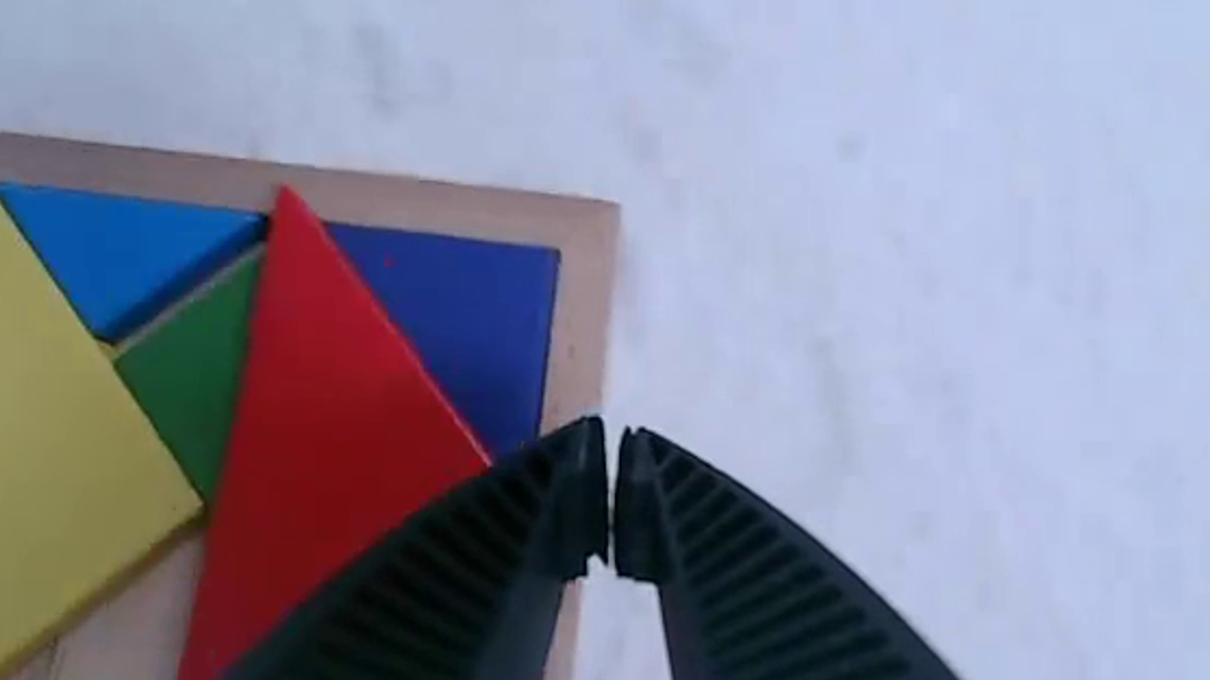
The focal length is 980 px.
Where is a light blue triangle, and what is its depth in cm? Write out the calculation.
Location: (122, 257)
Edges: (114, 340), (131, 198)
Apparent size = √((131 - 114)² + (340 - 198)²) = 143 px
Actual size ≈ 2.5 cm
Depth = focal length × actual size / apparent size = 980 × 2.5 / 143 = 17.1 cm
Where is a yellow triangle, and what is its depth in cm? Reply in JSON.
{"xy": [59, 492], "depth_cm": 16.1}
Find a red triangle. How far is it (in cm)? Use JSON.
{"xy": [346, 433], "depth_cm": 16.2}
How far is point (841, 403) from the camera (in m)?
0.177
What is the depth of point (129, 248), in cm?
17.0
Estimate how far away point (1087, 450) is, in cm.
17.6
